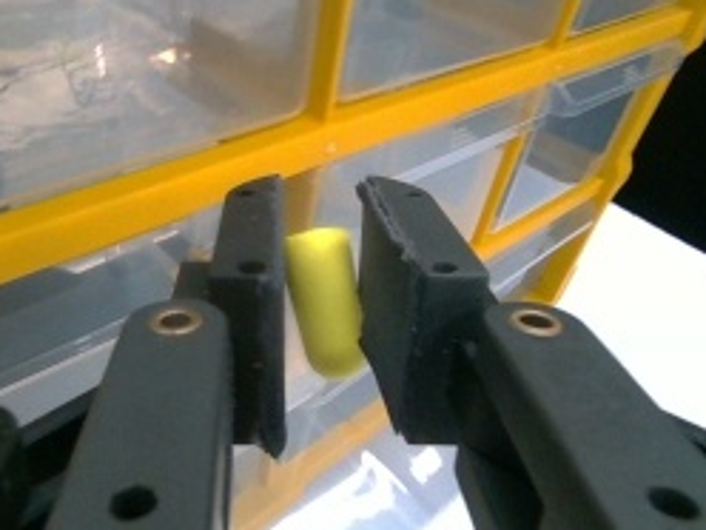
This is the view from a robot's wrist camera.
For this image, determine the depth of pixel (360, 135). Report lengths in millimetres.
Approximately 184 mm.
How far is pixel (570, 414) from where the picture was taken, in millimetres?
Close to 63 mm.
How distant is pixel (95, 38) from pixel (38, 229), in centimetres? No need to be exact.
Straight line: 4 cm.
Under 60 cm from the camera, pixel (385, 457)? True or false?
True
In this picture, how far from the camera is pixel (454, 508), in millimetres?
It's 328 mm away.
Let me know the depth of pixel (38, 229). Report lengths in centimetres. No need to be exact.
It's roughly 12 cm from the lens.
